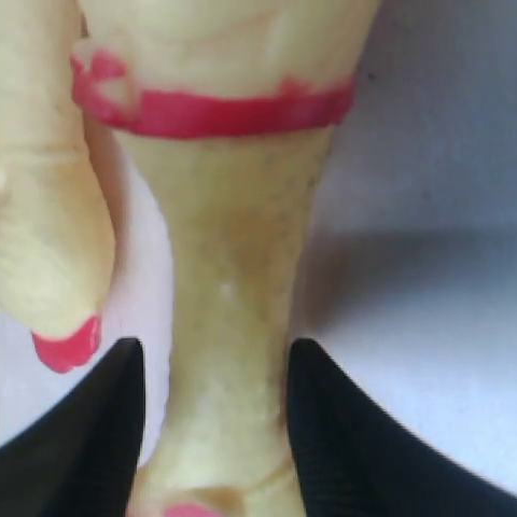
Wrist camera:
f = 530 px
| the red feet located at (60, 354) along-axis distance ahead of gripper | 39 mm. |
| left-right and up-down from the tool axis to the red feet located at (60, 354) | 48 mm left; 20 mm down. |
